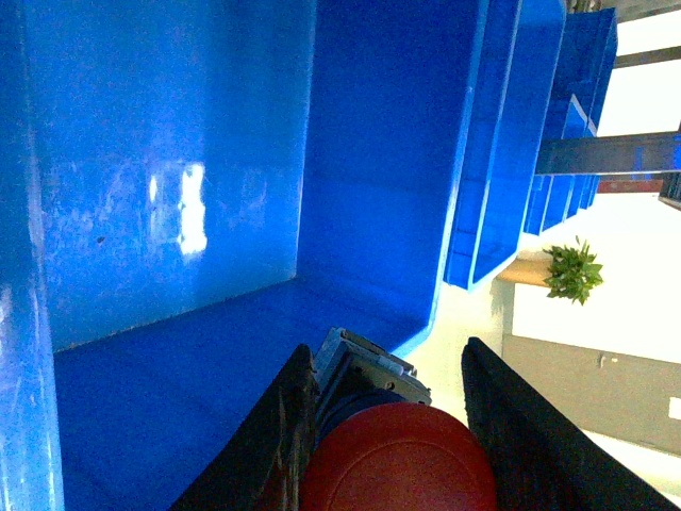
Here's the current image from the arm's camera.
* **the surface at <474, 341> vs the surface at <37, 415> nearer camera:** surface at <474, 341>
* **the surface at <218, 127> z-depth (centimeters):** 36
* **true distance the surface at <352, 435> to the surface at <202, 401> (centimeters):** 22
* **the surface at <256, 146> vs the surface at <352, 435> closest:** surface at <352, 435>
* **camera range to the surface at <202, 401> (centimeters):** 27
